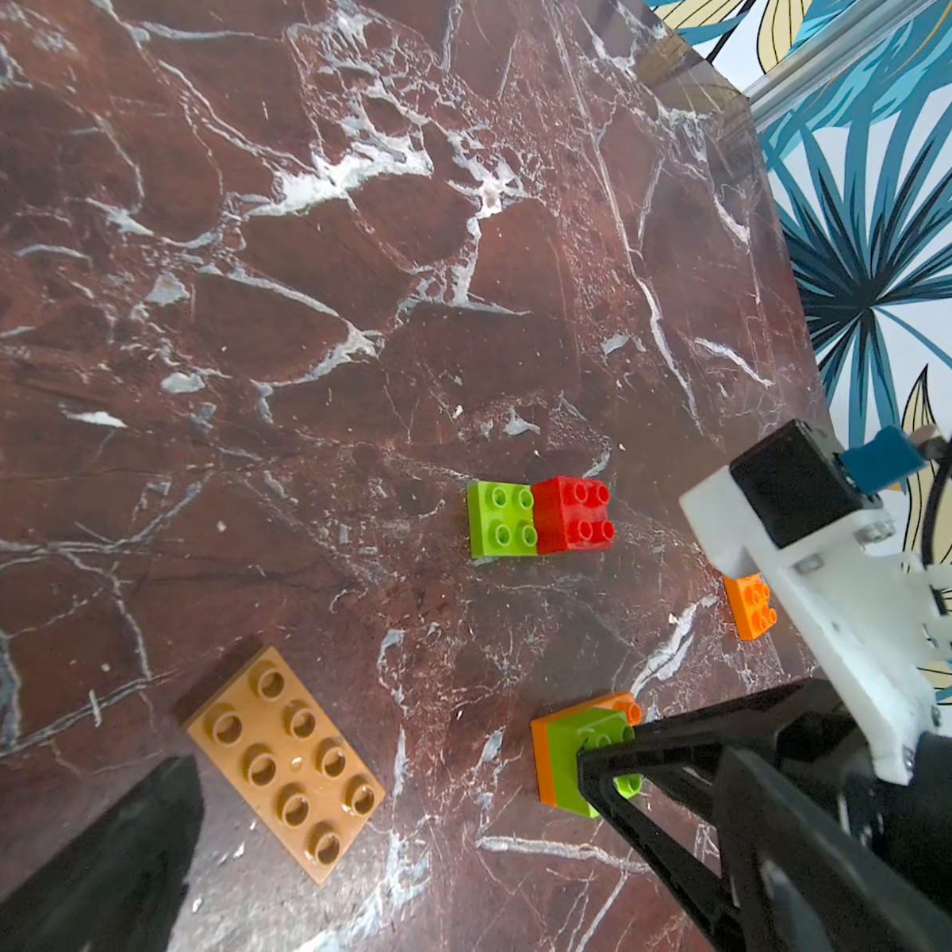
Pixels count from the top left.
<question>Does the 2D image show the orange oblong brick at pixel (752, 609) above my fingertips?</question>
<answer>Yes</answer>
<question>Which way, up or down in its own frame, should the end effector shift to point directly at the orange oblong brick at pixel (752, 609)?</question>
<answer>Down</answer>
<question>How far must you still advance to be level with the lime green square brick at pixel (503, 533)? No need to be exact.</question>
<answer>0.14 meters</answer>
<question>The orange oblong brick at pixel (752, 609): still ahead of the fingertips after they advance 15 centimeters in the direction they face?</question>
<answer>Yes</answer>
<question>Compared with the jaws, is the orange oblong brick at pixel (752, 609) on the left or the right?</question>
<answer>Right</answer>
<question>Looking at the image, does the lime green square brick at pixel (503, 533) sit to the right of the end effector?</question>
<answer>Yes</answer>
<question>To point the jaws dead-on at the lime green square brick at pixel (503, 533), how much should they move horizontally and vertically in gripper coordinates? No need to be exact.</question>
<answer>0.02 meters right, 0.04 meters down</answer>
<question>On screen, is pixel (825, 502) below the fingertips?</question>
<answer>No</answer>
